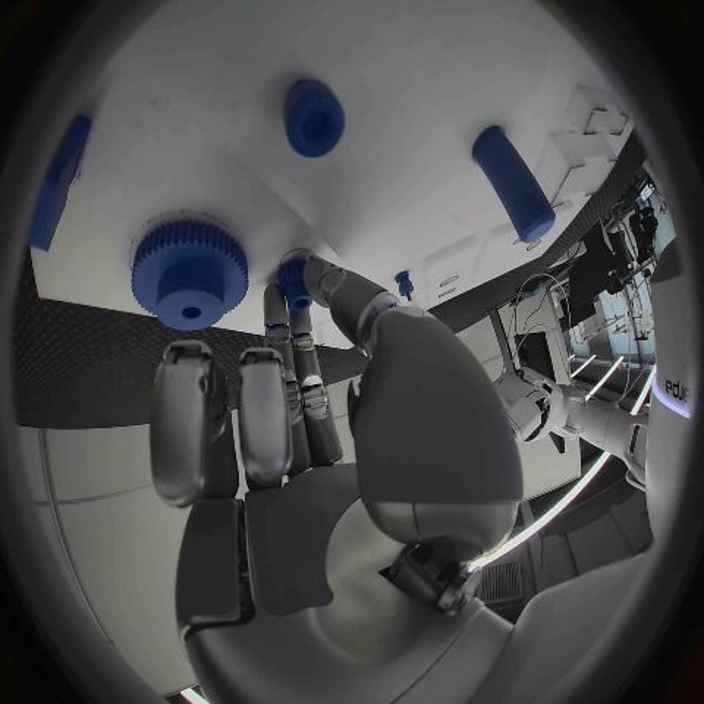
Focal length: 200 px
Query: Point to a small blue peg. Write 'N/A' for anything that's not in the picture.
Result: <294, 277>
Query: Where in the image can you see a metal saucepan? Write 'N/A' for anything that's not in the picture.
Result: N/A
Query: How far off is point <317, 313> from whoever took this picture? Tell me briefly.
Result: The depth is 18.5 cm.
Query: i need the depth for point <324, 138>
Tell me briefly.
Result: 3.7 cm, roughly.
